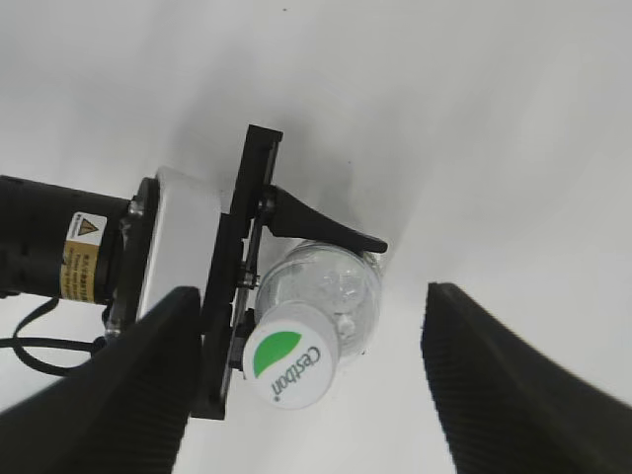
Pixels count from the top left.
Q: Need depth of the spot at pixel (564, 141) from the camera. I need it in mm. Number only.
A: 341
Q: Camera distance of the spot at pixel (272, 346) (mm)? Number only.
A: 164
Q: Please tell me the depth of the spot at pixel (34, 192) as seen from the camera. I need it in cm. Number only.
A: 22.8
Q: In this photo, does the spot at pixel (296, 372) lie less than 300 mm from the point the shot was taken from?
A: yes
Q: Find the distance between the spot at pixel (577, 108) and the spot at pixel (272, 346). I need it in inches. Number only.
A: 11.4
